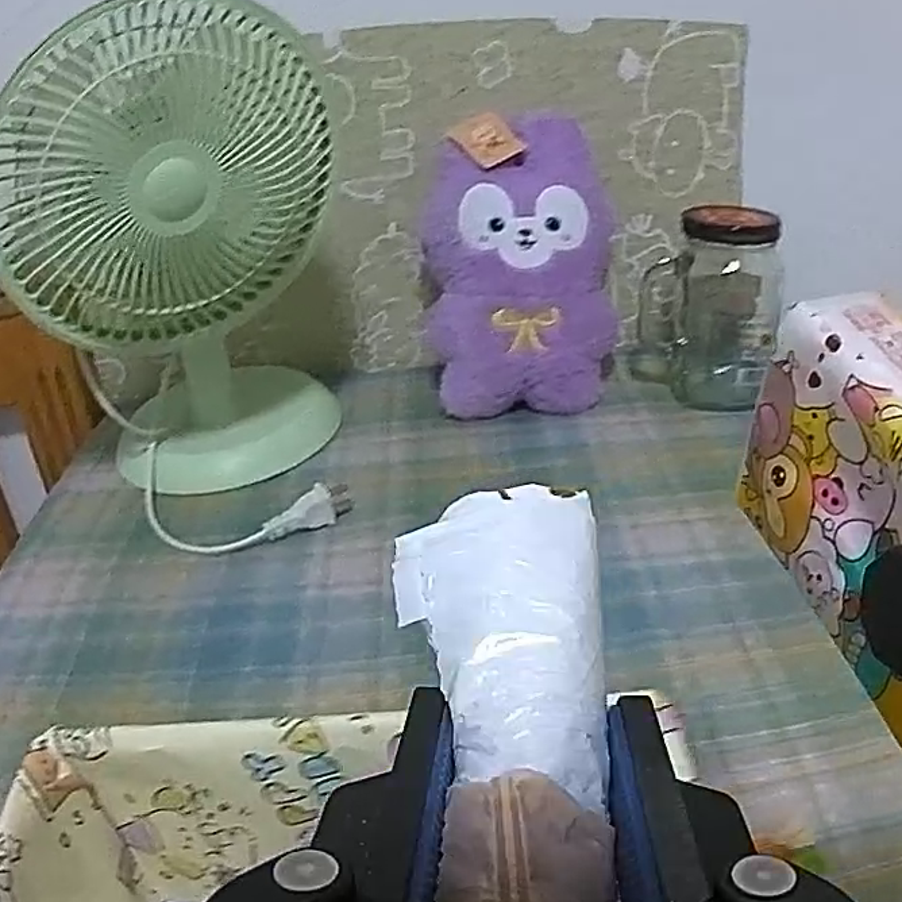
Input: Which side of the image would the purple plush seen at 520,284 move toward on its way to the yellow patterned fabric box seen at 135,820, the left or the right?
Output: left
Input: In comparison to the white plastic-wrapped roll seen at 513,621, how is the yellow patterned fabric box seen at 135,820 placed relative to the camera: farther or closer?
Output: farther
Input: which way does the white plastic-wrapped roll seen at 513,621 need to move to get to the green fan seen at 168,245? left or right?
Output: left
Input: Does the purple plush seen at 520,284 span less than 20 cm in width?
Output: yep
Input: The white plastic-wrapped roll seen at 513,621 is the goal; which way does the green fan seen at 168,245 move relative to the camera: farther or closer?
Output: closer
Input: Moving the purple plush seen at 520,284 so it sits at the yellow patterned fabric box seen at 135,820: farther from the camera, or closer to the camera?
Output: closer
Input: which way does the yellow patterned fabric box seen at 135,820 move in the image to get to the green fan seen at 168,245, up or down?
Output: up
